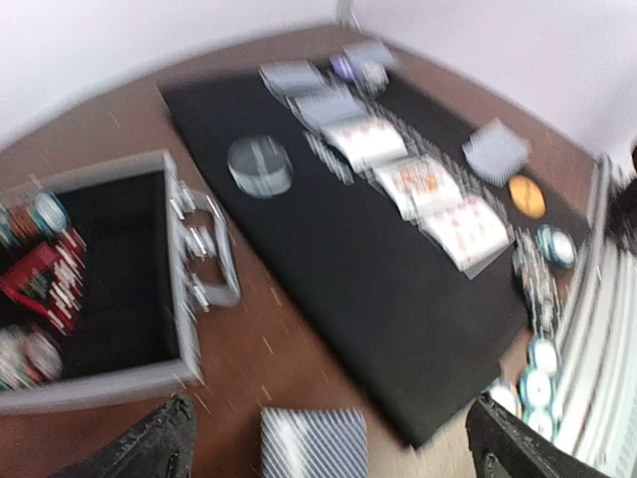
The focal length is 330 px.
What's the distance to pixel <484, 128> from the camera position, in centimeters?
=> 45.7 cm
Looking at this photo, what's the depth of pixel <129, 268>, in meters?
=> 0.233 m
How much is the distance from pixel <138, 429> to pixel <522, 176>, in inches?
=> 17.9 in
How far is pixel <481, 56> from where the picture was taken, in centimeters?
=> 58.5 cm
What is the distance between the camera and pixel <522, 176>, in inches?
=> 15.0 in
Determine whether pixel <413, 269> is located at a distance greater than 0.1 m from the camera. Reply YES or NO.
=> YES
